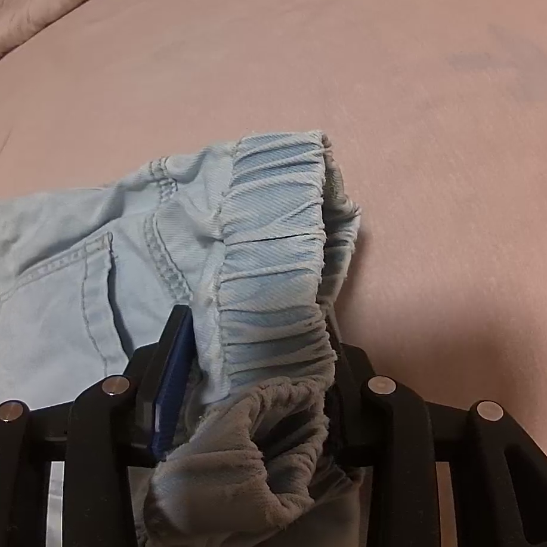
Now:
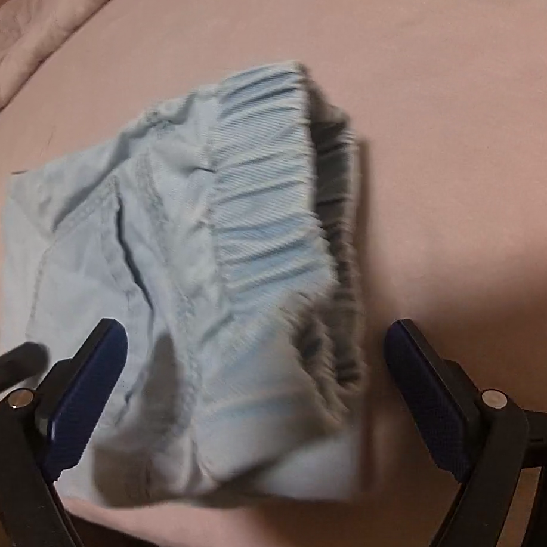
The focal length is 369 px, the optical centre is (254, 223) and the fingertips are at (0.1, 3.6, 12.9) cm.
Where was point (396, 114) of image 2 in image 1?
[406, 208]
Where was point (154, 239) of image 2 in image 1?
[157, 308]
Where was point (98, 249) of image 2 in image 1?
[73, 305]
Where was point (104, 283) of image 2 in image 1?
[74, 343]
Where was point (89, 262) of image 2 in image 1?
[51, 316]
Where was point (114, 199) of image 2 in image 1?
[106, 257]
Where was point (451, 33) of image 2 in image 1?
[469, 124]
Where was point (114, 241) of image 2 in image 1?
[102, 301]
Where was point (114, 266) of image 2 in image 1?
[96, 328]
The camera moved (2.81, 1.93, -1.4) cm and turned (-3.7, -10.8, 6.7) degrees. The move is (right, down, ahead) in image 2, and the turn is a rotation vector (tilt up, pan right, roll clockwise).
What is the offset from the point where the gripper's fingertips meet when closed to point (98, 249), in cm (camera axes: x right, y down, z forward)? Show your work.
Same point in image 1: (73, 305)
Lens distortion: too large to triangulate
Estimated depth ≈ 16.4 cm
Right of the camera ≈ -7.4 cm
Down from the camera ≈ 1.2 cm
Offset = (right, down, depth) − fingertips = (-7.4, 1.2, 16.4) − (0.1, 3.6, 12.9) = (-7.5, -2.4, 3.5) cm
Between the fingers? no
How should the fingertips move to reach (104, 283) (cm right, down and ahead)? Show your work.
Same point in image 1: (74, 343)
Lens distortion: too large to triangulate
Estimated depth ≈ 16.0 cm
Right of the camera ≈ -7.0 cm
Down from the camera ≈ 2.8 cm
Offset = (right, down, depth) − fingertips = (-7.0, 2.8, 16.0) − (0.1, 3.6, 12.9) = (-7.1, -0.8, 3.1) cm
Between the fingers? no
